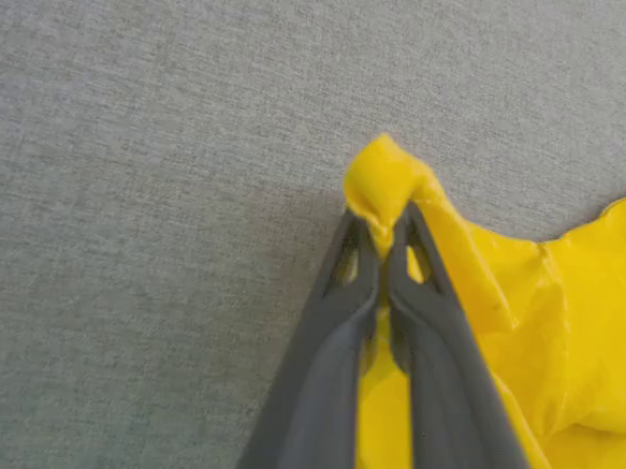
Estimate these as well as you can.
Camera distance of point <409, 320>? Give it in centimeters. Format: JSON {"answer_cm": 7.9}
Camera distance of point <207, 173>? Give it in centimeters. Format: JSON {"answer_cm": 16.0}
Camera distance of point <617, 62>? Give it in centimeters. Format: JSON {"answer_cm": 24.8}
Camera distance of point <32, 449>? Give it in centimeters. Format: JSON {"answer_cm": 13.8}
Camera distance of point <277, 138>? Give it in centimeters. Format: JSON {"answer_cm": 16.9}
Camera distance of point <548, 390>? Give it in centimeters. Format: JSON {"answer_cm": 17.4}
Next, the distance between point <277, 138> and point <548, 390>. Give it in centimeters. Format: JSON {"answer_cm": 12.3}
